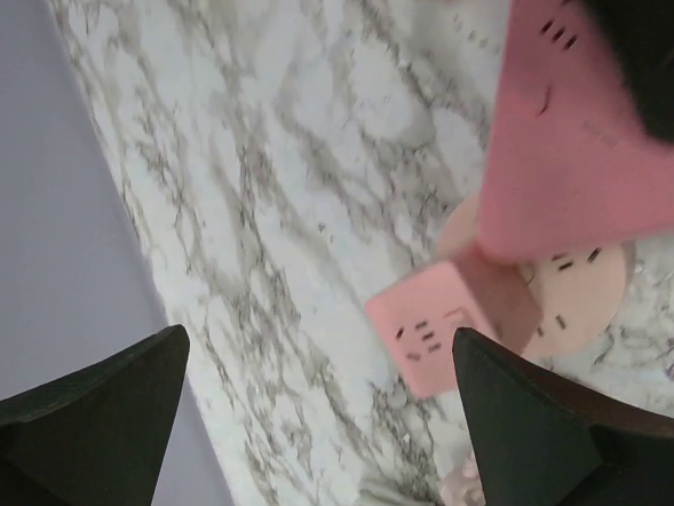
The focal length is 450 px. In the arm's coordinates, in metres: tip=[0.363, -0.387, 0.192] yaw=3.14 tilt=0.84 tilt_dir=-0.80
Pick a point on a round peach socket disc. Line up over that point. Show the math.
Round peach socket disc: at (579, 286)
Going straight down, the gripper lands at: (435, 277)
Gap right in the image ≈ 0.052 m
Gap up in the image ≈ -0.010 m
Image right, in the arm's axes = (cos(yaw), sin(yaw)) = (cos(3.14), sin(3.14)) = (-1.000, 0.002)
Image up, in the arm's axes = (-sin(yaw), cos(yaw)) = (-0.002, -1.000)
Move = gap right · image right + gap up · image up = 0.052 · (-1.000, 0.002) + (-0.010) · (-0.002, -1.000) = (-0.052, 0.010) m
Goal = tip + move = (0.363, -0.387) + (-0.052, 0.010) = (0.311, -0.377) m
Length of the move = √((-0.052)² + 0.010²) = 0.053 m
Lined up already (within 0.02 m)? 0.053 ≥ 0.02, so no
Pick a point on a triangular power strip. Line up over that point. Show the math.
Triangular power strip: at (577, 178)
Going straight down, the gripper lands at: (435, 277)
Gap right in the image ≈ 0.050 m
Gap up in the image ≈ 0.047 m
Image right, in the arm's axes = (cos(yaw), sin(yaw)) = (cos(3.14), sin(3.14)) = (-1.000, 0.002)
Image up, in the arm's axes = (-sin(yaw), cos(yaw)) = (-0.002, -1.000)
Move = gap right · image right + gap up · image up = 0.050 · (-1.000, 0.002) + 0.047 · (-0.002, -1.000) = (-0.050, -0.047) m
Goal = tip + move = (0.363, -0.387) + (-0.050, -0.047) = (0.313, -0.434) m
Length of the move = √((-0.050)² + (-0.047)²) = 0.069 m
Lined up already (within 0.02 m)? 0.069 ≥ 0.02, so no
